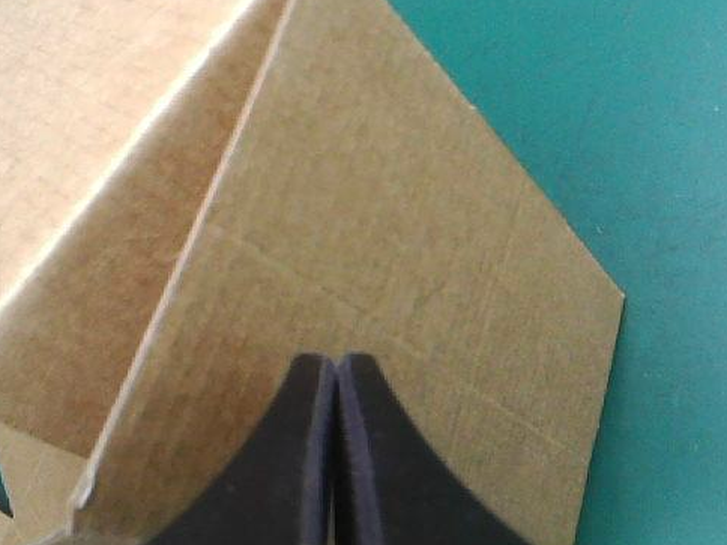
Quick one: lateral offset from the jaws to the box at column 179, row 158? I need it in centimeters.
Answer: It comes to 2.3 cm to the left.
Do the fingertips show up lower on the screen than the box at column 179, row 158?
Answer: Yes.
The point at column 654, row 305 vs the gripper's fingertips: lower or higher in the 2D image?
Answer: The point at column 654, row 305 is higher in the 2D image.
